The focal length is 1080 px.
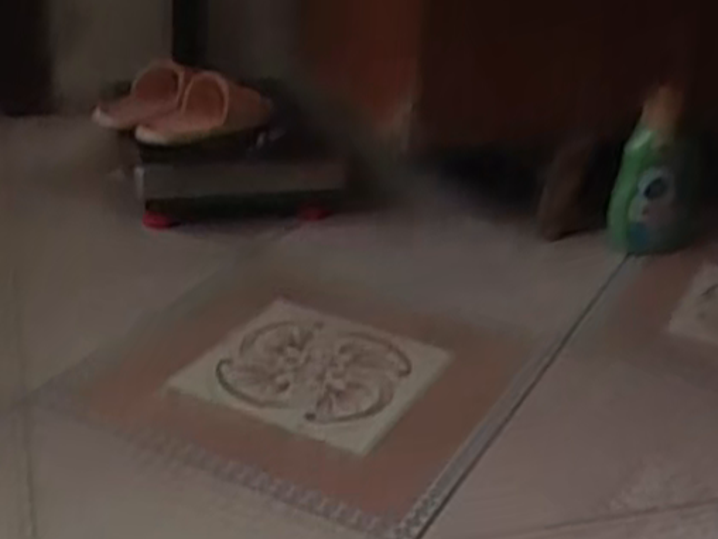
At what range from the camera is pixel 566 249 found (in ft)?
4.983

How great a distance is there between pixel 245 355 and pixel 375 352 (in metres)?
0.145

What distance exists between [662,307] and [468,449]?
1.445 ft

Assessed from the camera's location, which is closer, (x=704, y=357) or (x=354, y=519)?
(x=354, y=519)

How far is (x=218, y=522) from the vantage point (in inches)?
36.47

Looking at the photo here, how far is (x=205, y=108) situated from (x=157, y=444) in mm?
658

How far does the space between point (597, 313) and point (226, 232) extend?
0.508 m

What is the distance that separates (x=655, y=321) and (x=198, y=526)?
2.158ft

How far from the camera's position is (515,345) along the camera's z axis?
52.07 inches

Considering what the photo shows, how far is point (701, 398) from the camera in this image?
1185 mm

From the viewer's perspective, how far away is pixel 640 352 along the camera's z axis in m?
1.266

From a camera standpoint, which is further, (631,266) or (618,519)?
(631,266)

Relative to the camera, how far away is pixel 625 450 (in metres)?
1.068

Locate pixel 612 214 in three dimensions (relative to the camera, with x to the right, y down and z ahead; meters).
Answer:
(0.356, -0.077, 1.523)

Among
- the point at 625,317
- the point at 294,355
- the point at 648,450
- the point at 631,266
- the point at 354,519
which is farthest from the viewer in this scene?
the point at 631,266

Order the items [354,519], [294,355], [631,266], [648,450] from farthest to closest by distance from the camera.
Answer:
[631,266] → [294,355] → [648,450] → [354,519]

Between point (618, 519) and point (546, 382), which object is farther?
point (546, 382)

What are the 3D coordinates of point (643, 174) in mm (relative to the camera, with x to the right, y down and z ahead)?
(378, -126, 1442)

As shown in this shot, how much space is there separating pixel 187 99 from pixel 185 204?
222 mm

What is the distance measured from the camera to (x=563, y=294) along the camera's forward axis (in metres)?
1.384

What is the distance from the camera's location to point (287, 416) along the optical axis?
1094mm

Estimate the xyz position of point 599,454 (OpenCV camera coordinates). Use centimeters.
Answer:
(23.4, 18.0, 105.6)

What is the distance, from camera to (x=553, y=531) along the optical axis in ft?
3.102
